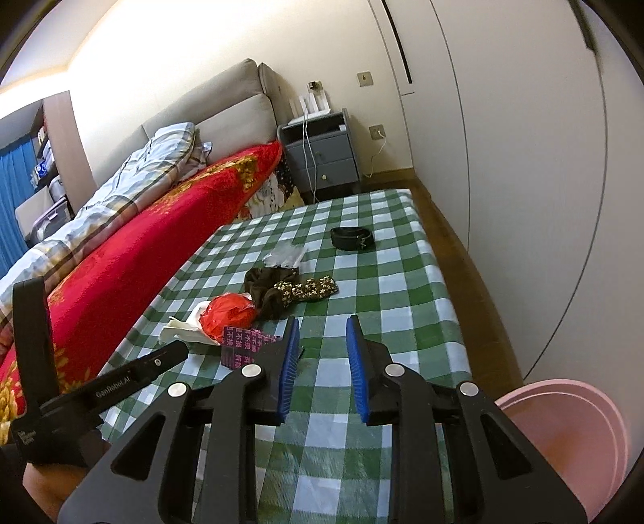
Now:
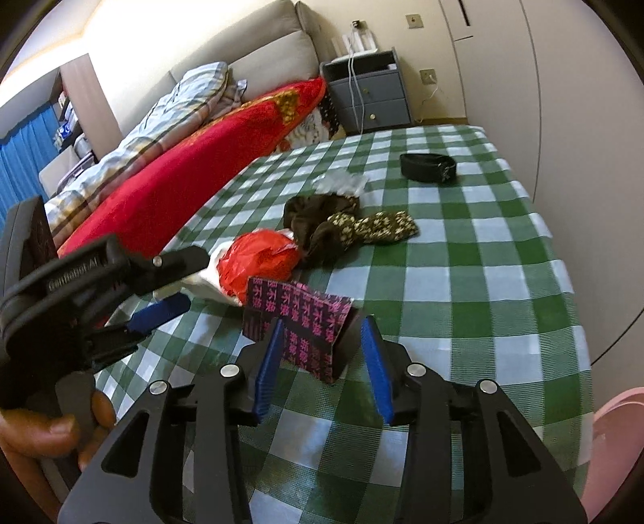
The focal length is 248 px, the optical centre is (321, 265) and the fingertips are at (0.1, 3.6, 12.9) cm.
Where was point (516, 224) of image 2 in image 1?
[412, 276]
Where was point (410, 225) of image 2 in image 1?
[330, 286]
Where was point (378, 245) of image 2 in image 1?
[309, 302]
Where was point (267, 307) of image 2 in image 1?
[236, 345]
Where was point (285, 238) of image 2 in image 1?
[247, 300]
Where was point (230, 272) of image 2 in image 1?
[211, 323]
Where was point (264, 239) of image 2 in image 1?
[232, 301]
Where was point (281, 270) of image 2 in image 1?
[244, 322]
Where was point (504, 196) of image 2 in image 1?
[408, 254]
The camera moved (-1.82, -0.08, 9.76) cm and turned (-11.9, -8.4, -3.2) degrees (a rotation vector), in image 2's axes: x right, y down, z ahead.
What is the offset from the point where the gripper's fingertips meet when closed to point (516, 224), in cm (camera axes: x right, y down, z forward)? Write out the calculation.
Match in image 1: (412, 276)
Lens distortion: too large to triangulate
Depth by eye ≈ 16.2 cm
Right of the camera ≈ 16.8 cm
Down from the camera ≈ -3.5 cm
Offset = (right, down, depth) - fingertips = (16.8, -3.5, 16.2) - (0.1, 3.6, 12.9) = (16.7, -7.1, 3.3) cm
Between the fingers? no
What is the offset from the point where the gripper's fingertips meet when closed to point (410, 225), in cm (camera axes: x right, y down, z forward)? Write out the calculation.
Match in image 1: (330, 286)
Lens distortion: too large to triangulate
Depth by eye ≈ 19.2 cm
Right of the camera ≈ 7.3 cm
Down from the camera ≈ -3.2 cm
Offset = (right, down, depth) - fingertips = (7.3, -3.2, 19.2) - (0.1, 3.6, 12.9) = (7.2, -6.8, 6.3) cm
Between the fingers? no
